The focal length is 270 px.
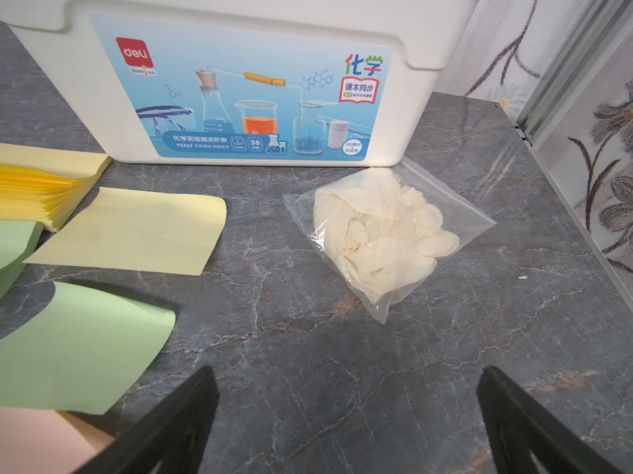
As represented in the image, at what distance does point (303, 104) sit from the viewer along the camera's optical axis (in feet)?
0.70

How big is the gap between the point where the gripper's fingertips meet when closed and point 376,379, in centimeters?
8.9

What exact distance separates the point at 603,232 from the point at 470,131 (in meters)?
0.20

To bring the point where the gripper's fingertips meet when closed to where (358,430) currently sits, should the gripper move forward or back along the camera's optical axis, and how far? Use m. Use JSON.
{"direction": "forward", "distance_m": 0.060}

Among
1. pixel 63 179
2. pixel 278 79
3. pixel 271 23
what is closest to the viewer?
pixel 271 23

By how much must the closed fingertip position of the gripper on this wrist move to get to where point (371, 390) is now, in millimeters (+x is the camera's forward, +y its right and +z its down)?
(72, 24, 42)

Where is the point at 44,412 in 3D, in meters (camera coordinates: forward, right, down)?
(0.157, -0.138, 0.084)

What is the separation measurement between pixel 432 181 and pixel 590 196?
9.63 inches

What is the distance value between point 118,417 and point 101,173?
0.19 metres

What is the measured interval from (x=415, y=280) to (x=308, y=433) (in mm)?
119

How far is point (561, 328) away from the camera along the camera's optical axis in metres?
0.20

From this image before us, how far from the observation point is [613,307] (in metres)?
0.21

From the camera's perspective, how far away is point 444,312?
0.651 feet

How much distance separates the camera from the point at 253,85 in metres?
0.20

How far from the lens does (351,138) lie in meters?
0.24

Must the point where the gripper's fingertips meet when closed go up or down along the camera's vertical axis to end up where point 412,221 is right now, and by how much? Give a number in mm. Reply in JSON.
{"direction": "up", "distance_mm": 61}

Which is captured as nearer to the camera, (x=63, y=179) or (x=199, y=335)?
(x=199, y=335)

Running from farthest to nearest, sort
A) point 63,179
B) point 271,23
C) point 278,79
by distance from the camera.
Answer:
point 63,179 → point 278,79 → point 271,23

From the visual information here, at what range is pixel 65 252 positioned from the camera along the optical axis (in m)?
0.21

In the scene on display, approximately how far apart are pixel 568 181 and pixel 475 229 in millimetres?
250

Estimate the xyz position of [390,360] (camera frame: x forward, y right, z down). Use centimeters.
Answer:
(17.8, 5.1, 7.8)

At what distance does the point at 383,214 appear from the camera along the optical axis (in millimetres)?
212

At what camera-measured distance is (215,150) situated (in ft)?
0.80

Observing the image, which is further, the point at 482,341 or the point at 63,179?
the point at 63,179

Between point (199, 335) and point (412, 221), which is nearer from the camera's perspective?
point (199, 335)

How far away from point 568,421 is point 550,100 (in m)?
0.41

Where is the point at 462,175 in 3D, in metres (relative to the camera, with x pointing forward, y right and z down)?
(0.291, 0.169, -0.067)
